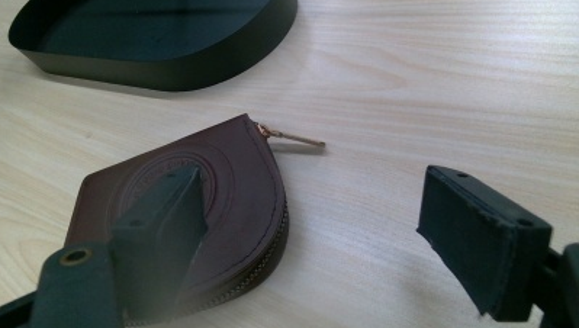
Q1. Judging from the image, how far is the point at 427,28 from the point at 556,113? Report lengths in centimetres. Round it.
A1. 9 cm.

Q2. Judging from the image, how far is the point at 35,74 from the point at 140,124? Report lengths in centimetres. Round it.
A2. 17 cm.

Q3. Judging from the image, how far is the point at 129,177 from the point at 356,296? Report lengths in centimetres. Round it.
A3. 12 cm.

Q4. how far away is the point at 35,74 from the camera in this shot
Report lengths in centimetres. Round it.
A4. 30 cm.

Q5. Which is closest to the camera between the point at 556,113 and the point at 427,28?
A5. The point at 556,113.

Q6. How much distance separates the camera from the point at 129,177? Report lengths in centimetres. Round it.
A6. 16 cm.

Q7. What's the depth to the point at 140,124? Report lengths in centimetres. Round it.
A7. 22 cm.

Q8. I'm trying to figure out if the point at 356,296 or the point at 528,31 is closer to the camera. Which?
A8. The point at 356,296.

